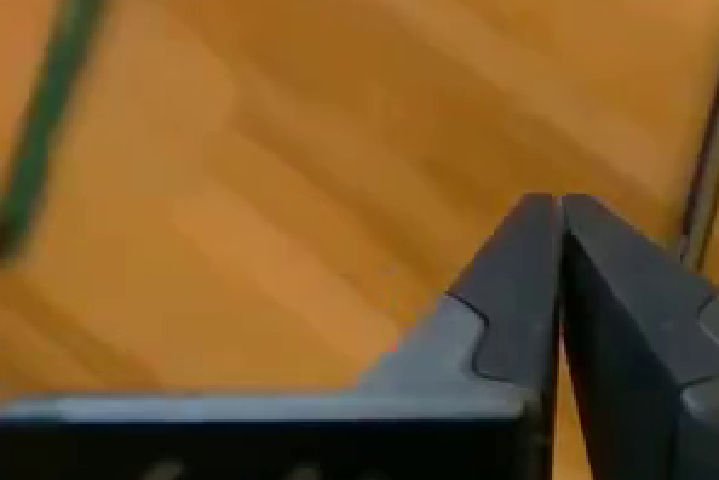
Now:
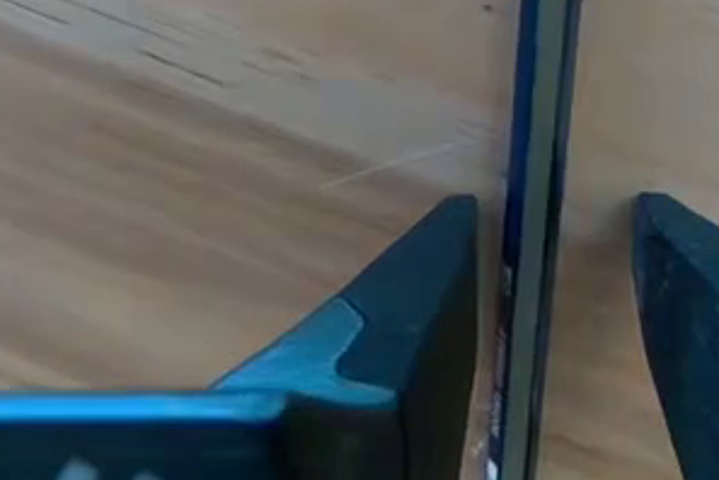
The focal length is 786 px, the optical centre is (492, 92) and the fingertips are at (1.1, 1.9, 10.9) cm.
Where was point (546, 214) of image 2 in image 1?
[710, 227]
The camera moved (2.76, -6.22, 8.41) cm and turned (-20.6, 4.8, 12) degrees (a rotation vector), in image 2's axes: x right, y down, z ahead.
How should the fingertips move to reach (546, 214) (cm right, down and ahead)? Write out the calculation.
Match in image 1: (710, 227)
Lens distortion: small
Corrected for the turn = (710, 227) rotated by (20.6, -4.8, -12) degrees = (636, -98)
Disparity in y = -98 - 214 = -312 px
Pixels from centre = -98 - 92 = -190 px
Depth = (focal length * move down - pixels from centre * move ahead) / disparity = (786 * (-6.22) - (-190) * 8.41) / (-312) = (-4888.92 - (-1597.9)) / (-312) = -3291.02 / (-312) = 10.5 cm
Right of the camera = (x - centre x) * depth / focal length = (546 - 492) * 10.5 / 786 = 0.7 cm
Down from the camera = (y - centre y) * depth / focal length = (214 - 92) * 10.5 / 786 = 1.6 cm
From the fingertips = (right, down, depth) - fingertips = (0.7, 1.6, 10.5) - (1.1, 1.9, 10.9) = (-0.4, -0.3, -0.4) cm
Between the fingers? yes
